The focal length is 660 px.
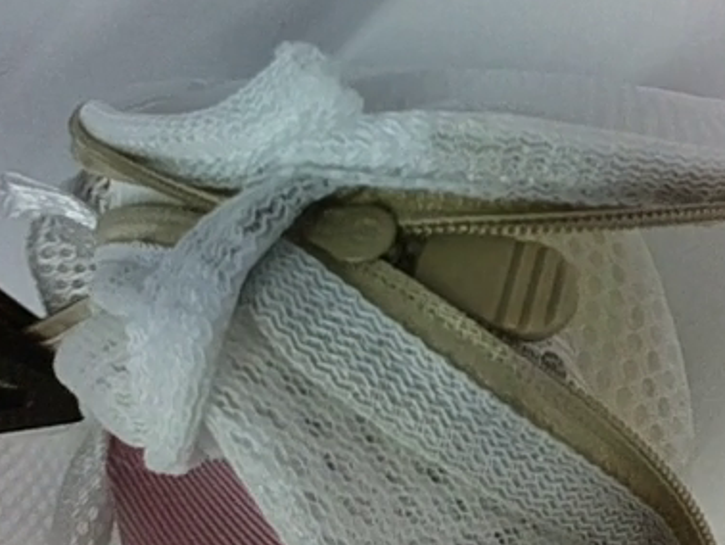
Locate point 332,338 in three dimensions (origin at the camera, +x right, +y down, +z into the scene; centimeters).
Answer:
(-0.3, 0.7, 6.8)

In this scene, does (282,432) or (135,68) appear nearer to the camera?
(282,432)

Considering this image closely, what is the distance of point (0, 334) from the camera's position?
0.136 m

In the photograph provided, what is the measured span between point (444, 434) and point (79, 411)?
4.61 inches

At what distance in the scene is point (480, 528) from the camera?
6.4 centimetres

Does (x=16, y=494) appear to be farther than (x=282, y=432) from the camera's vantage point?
Yes

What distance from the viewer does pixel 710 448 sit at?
17.8 centimetres

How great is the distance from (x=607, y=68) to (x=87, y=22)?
0.243 metres

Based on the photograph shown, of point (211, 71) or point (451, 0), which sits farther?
point (211, 71)

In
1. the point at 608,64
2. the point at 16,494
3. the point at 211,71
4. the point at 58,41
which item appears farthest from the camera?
the point at 58,41

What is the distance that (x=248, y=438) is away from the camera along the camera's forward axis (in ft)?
0.220

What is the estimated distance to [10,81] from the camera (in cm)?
30.2

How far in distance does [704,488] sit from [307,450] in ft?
0.535

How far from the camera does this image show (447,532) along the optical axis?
64 millimetres

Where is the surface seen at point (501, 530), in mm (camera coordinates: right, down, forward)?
(14, 27, 64)

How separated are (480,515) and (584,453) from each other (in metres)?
0.012

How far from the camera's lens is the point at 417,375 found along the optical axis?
66mm

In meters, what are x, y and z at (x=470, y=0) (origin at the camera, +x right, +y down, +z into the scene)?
(0.040, -0.102, 0.232)

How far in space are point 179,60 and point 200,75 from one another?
16 millimetres

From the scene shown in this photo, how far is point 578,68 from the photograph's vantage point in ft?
0.703

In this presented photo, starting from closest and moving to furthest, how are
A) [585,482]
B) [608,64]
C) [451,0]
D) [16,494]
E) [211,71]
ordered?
[585,482], [16,494], [608,64], [451,0], [211,71]

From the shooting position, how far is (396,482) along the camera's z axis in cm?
6.5
